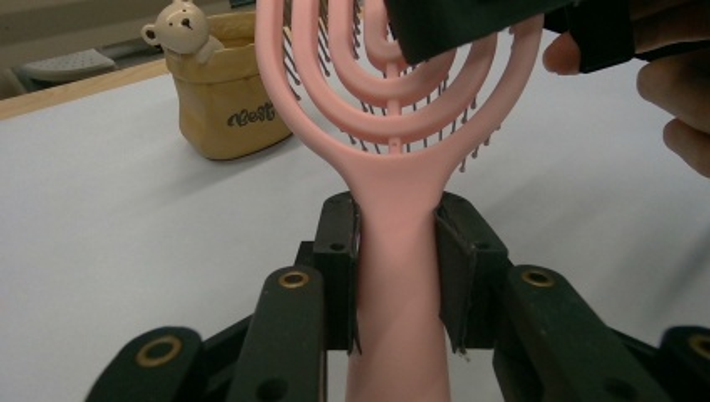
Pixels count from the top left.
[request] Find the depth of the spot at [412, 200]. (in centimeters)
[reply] 8.1 centimeters.
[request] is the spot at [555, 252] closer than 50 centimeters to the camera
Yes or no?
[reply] Yes
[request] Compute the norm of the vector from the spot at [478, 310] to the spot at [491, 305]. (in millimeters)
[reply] It's about 3 millimeters.
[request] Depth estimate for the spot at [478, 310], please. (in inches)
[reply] Approximately 2.8 inches.
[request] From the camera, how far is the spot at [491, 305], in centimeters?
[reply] Roughly 7.2 centimeters from the viewpoint.
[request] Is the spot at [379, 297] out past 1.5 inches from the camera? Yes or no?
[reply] Yes
